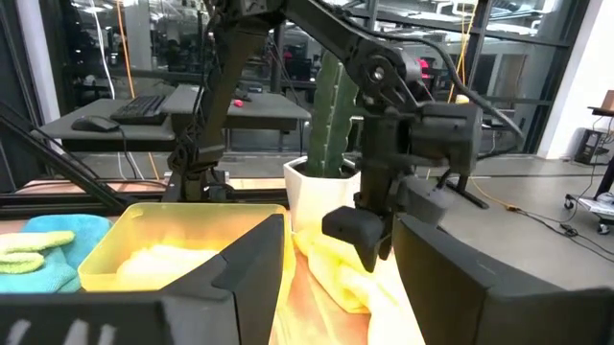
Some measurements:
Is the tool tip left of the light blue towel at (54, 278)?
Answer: no
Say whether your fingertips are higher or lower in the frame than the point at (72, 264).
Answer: higher
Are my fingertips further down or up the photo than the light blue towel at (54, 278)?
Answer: up
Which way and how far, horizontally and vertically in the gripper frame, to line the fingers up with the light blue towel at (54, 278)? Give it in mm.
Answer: left 332 mm, then down 202 mm
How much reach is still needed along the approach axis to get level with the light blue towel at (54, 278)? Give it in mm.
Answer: 217 mm
